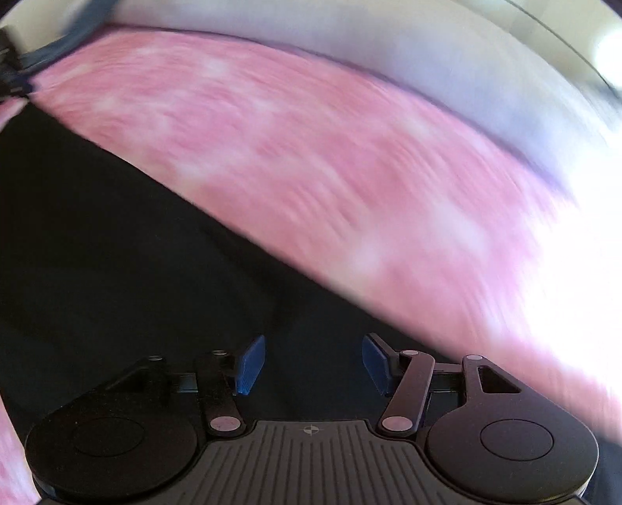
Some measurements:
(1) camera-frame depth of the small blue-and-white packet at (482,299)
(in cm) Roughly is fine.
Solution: not found
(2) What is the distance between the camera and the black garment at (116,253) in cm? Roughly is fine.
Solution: 20 cm
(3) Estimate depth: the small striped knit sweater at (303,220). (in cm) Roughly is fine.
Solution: not visible
